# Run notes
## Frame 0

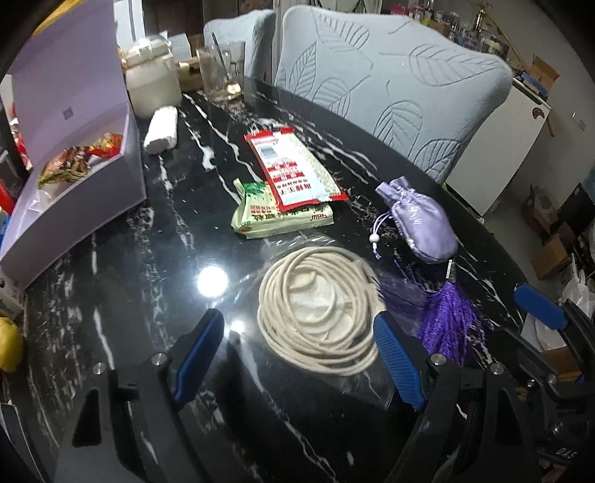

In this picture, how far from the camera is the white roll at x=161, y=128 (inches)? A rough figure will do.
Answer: 9 in.
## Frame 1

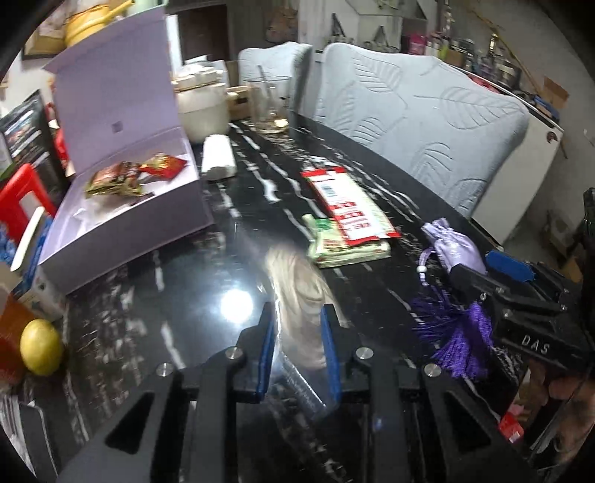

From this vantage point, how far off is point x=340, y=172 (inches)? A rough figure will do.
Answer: 11 in.
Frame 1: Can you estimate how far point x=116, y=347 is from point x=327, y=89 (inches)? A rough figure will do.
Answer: 23 in.
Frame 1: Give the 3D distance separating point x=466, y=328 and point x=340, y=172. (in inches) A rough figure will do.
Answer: 9 in.
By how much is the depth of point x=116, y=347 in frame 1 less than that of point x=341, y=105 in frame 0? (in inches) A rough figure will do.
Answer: 8 in.
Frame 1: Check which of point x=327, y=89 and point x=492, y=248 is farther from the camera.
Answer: Point x=327, y=89.
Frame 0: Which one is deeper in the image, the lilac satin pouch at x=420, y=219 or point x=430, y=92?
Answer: Point x=430, y=92.
